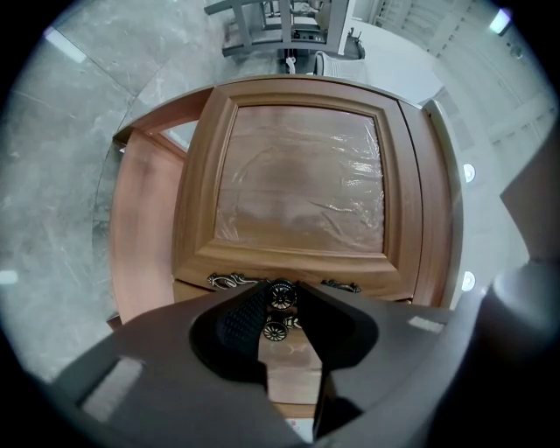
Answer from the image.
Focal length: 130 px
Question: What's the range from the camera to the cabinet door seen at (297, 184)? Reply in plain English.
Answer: The cabinet door seen at (297, 184) sits about 5.3 in away.

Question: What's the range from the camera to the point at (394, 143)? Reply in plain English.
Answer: The point at (394, 143) sits about 5.2 in away.

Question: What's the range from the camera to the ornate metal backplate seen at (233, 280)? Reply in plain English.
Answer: The ornate metal backplate seen at (233, 280) sits about 4.7 in away.

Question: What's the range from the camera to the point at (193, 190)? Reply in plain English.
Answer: The point at (193, 190) sits about 5.3 in away.

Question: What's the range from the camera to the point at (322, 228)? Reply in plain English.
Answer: The point at (322, 228) sits about 5.1 in away.

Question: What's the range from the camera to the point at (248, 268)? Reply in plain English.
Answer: The point at (248, 268) sits about 4.8 in away.

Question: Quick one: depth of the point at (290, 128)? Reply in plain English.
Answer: 5.5 in or so.

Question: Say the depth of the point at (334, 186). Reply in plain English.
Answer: 5.2 in or so.

